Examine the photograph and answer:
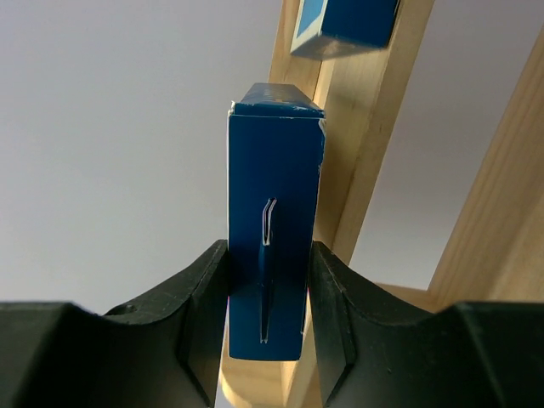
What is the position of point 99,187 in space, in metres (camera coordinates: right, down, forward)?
(-0.267, -0.024, 0.518)

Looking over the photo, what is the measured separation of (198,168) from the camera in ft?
1.677

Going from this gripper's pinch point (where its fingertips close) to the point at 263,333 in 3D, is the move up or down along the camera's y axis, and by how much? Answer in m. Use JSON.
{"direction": "down", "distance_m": 0.037}

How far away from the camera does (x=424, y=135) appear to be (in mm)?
465

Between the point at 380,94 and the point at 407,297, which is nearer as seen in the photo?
the point at 380,94

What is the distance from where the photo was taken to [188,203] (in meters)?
0.530

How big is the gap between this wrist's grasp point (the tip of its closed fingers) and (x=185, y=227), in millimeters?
417

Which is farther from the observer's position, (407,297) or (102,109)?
(102,109)

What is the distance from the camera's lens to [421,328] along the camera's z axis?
0.042 m

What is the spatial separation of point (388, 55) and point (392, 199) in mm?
378

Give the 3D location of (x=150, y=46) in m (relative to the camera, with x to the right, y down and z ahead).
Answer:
(-0.161, -0.211, 0.447)

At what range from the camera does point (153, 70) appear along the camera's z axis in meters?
0.459

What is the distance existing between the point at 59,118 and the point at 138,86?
12.7 cm

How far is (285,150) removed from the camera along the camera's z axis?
0.117 metres

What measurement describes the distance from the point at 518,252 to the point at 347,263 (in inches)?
8.70

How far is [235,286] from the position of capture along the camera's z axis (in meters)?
0.138

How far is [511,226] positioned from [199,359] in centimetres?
36.2

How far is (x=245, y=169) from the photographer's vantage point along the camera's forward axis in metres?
0.119

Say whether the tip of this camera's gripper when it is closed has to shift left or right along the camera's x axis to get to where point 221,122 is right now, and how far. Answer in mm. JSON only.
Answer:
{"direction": "left", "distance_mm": 68}

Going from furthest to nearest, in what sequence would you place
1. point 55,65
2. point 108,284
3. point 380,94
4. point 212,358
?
point 108,284 → point 55,65 → point 380,94 → point 212,358

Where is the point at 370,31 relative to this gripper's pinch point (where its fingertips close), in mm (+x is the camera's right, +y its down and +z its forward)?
(52, -104, 15)

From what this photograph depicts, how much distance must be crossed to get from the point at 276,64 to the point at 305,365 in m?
0.282

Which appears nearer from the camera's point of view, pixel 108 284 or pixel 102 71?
pixel 102 71

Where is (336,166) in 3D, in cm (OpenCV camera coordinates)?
(4.4, -2.4, 22.2)

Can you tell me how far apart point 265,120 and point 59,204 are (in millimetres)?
532

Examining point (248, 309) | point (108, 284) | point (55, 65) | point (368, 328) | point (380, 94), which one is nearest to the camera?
point (368, 328)

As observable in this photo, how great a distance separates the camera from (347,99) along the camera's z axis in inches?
8.93
